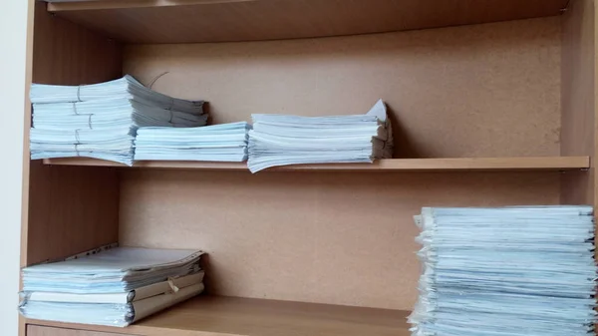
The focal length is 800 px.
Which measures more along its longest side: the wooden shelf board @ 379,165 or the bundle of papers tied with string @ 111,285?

wooden shelf board

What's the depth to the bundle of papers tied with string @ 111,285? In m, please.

1.46

